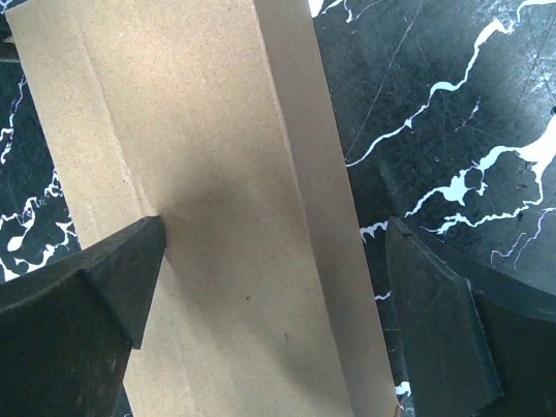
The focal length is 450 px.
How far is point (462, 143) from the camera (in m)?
0.155
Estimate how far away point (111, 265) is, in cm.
10.4
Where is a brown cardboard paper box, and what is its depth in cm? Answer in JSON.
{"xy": [168, 52], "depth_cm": 13.2}
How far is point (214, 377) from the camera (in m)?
0.156
